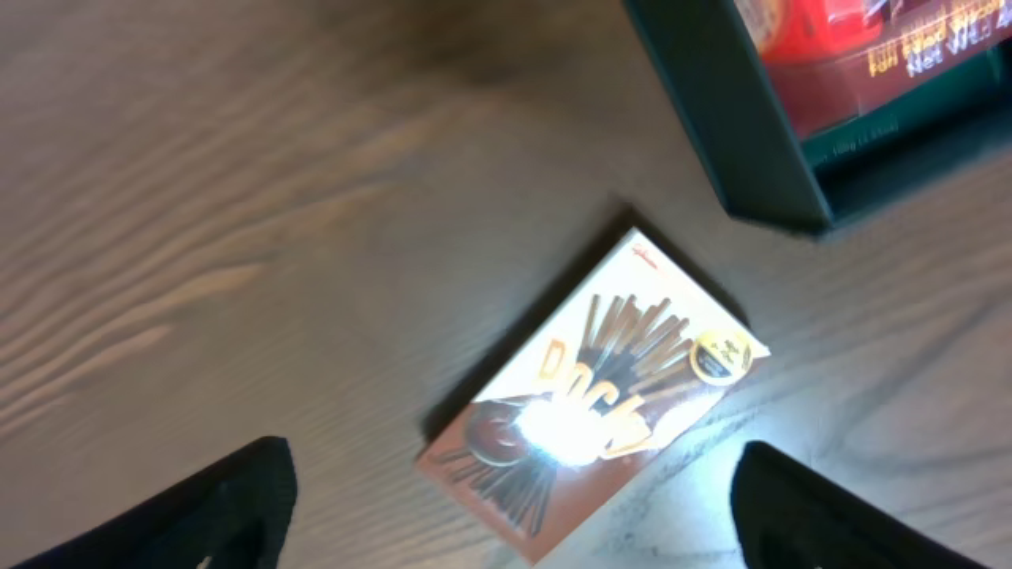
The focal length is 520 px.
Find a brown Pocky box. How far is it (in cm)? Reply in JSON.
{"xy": [638, 354], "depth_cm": 21.5}
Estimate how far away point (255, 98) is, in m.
0.233
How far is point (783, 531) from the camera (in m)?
0.078
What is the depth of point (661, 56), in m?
0.203
